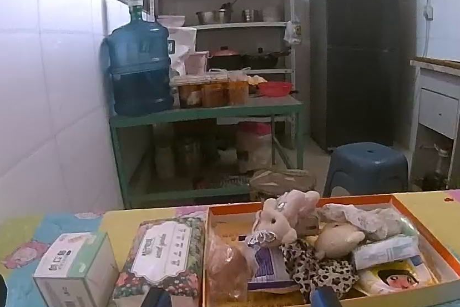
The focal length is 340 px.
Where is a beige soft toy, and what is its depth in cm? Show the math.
Position in the image: (339, 238)
Endpoints: (314, 242), (365, 238)
Span in the image = √((365 - 314)² + (242 - 238)²) = 51 px
Physical span ≈ 5.8 cm
Distance = focal length · physical span / span in the image = 340 · 5.8 / 51 = 38.7 cm
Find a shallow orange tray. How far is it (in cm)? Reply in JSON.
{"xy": [442, 255], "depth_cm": 38.0}
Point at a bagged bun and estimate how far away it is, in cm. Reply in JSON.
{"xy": [226, 266], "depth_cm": 35.5}
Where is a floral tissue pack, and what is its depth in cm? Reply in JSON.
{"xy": [165, 261], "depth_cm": 34.1}
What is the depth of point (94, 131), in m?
1.149
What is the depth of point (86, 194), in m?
1.057
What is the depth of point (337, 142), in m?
2.402
